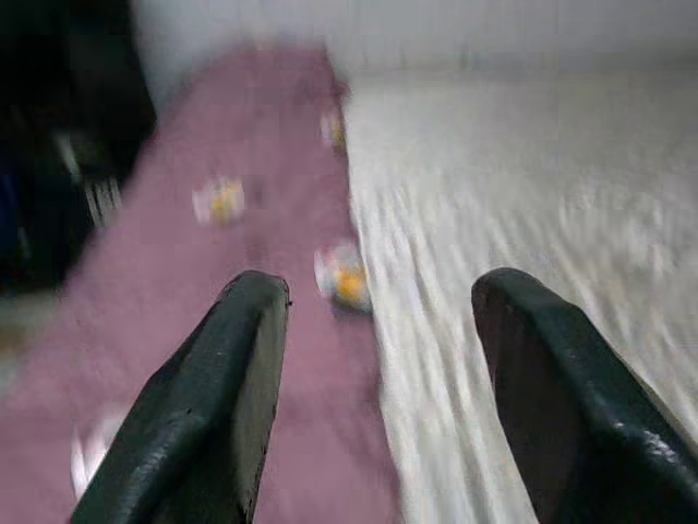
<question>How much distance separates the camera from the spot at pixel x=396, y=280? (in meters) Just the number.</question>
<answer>0.607</answer>
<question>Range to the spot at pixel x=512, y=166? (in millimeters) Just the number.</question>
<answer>854</answer>
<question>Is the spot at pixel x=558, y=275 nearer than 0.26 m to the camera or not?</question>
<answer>Nope.</answer>
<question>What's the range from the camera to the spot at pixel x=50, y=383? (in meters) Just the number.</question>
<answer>0.472</answer>
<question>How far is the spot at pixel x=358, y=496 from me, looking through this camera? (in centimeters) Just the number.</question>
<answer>33.8</answer>
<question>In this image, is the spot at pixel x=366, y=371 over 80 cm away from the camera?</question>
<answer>Nope.</answer>
